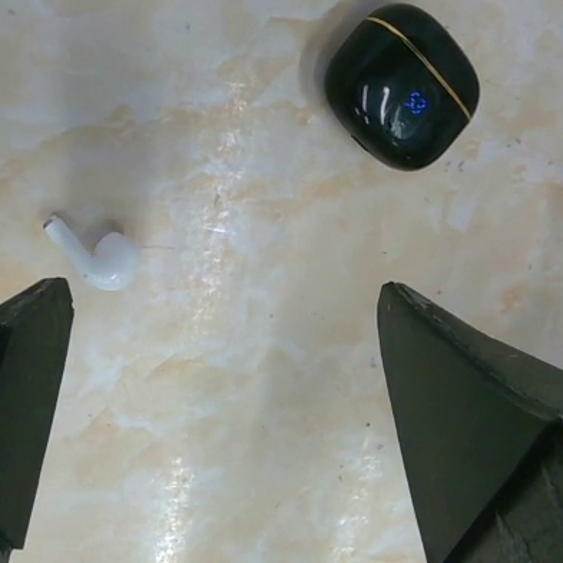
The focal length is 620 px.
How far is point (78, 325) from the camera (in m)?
0.21
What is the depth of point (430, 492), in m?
0.11
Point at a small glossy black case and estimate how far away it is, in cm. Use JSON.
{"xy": [400, 83], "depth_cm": 19.6}
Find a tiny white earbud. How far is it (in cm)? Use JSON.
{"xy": [109, 265], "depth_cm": 20.5}
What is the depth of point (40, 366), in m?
0.13
